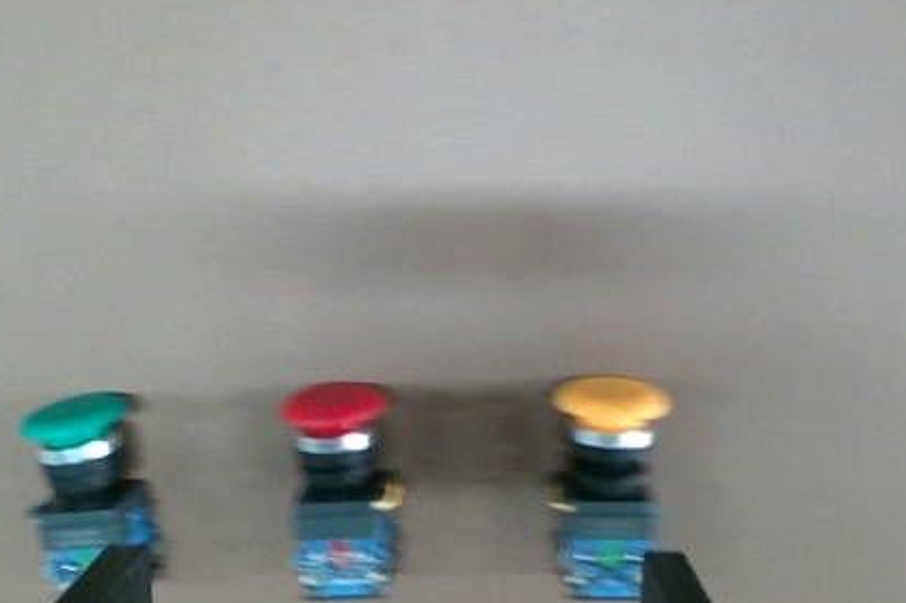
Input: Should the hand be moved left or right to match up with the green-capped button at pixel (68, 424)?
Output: left
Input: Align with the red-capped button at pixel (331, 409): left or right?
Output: left
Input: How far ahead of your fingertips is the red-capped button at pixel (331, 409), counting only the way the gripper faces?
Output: 14.9 centimeters
